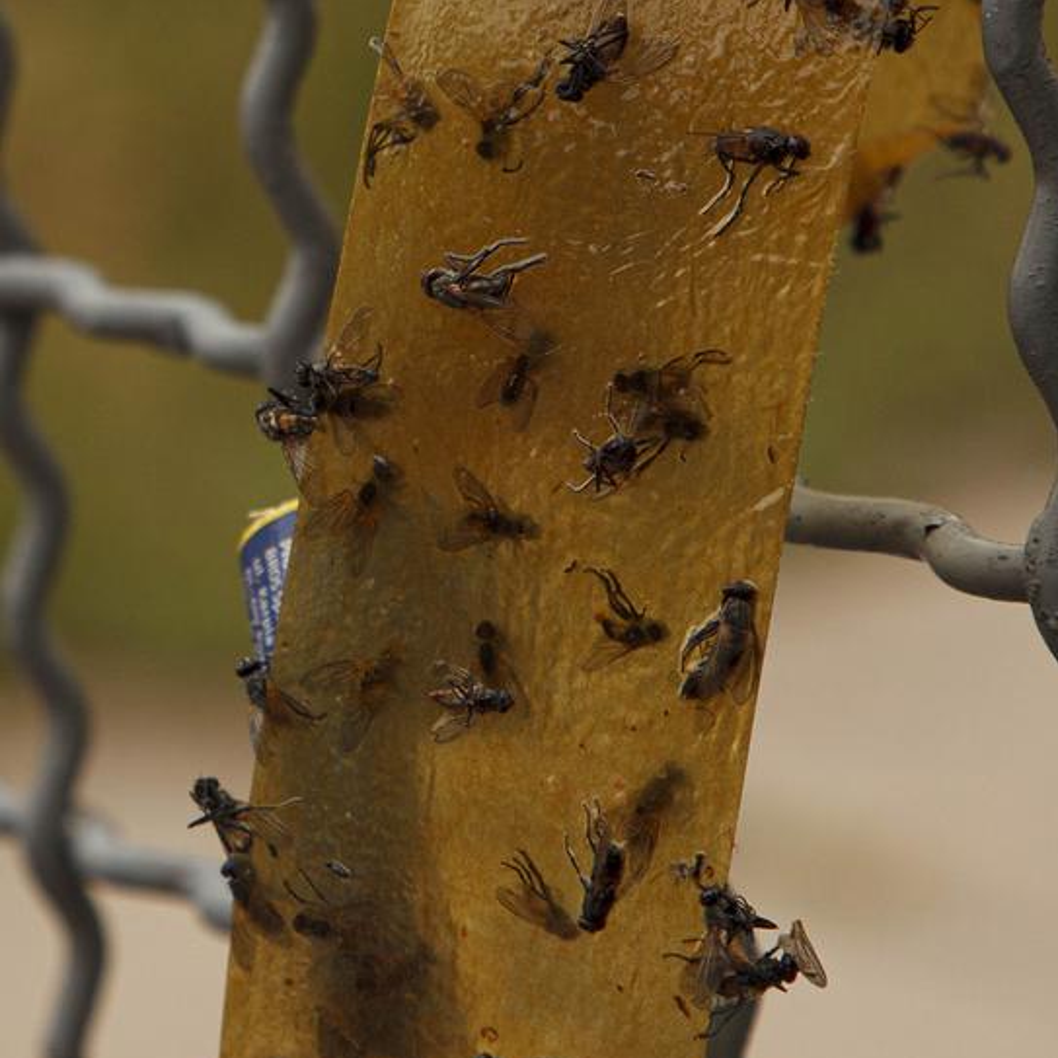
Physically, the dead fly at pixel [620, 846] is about 0.4 inches in length.
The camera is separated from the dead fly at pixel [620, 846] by 8.9 inches.
